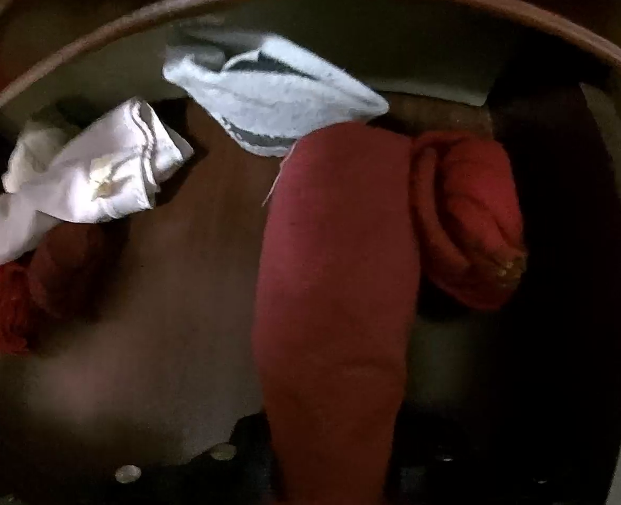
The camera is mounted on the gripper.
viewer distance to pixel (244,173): 17 cm
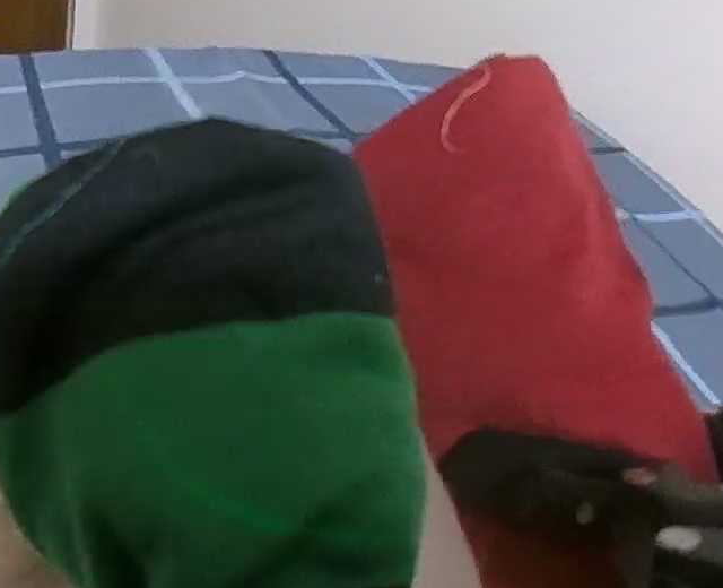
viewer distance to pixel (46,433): 7 cm
